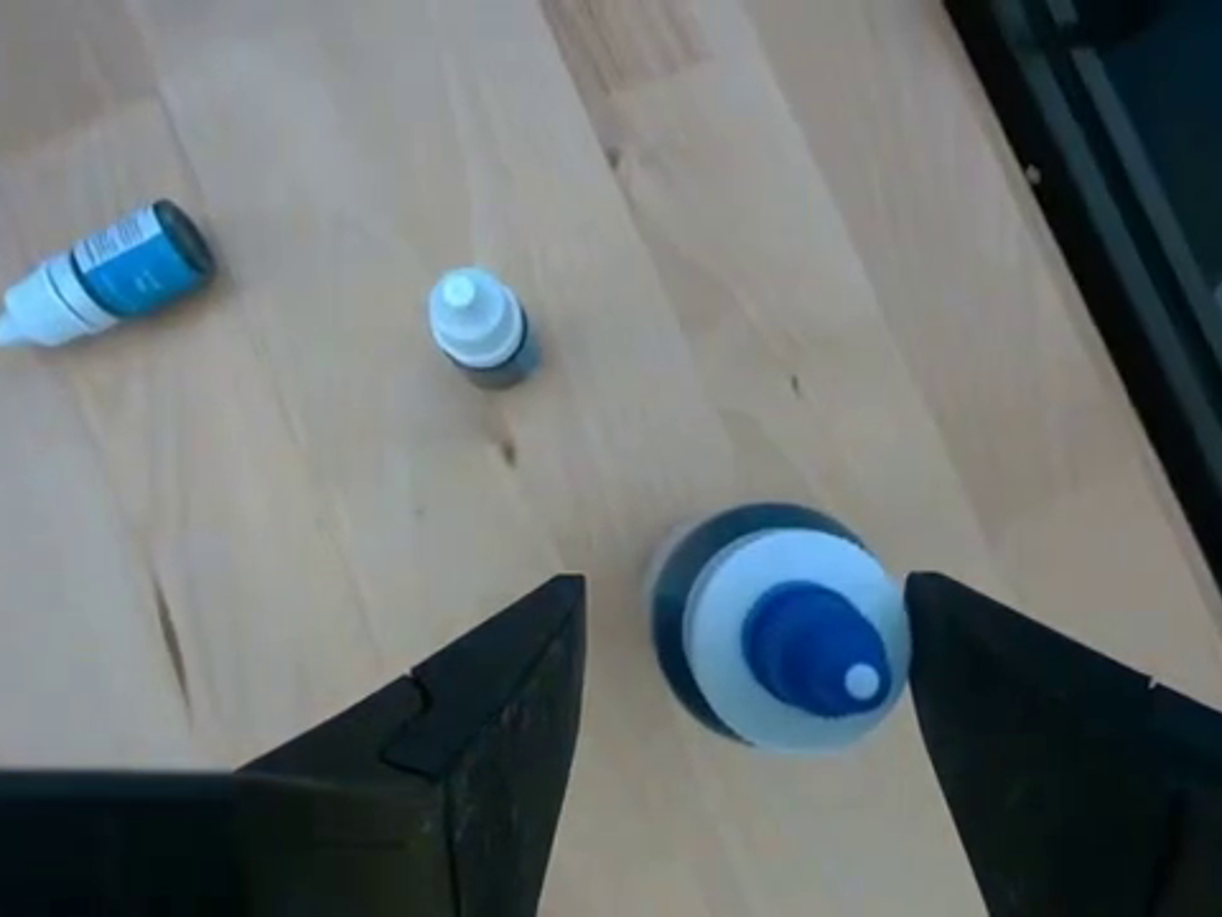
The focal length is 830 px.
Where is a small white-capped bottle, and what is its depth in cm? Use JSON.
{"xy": [482, 324], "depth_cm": 16.5}
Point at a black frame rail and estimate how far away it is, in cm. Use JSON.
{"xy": [1149, 281], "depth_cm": 21.3}
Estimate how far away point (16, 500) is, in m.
0.191
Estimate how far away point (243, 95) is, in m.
0.204
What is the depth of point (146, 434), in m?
0.194
